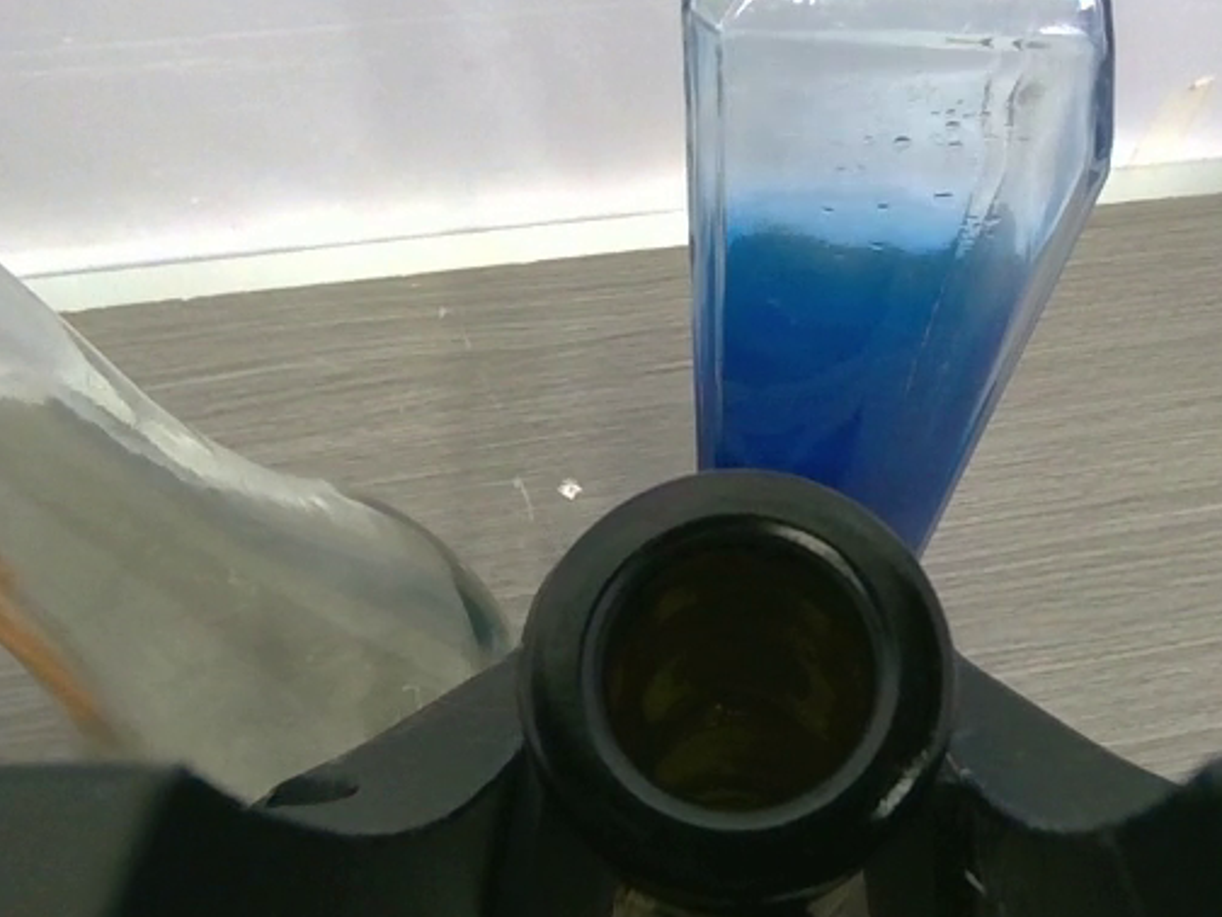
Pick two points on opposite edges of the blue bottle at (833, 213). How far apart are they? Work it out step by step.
Actual size ≈ 5.8 cm
Opposite edges: (692, 213), (1087, 213)
Size in the image = 1087 − 692 = 395 px
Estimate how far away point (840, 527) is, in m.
0.093
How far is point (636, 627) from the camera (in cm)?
9.6
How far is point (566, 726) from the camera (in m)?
0.087
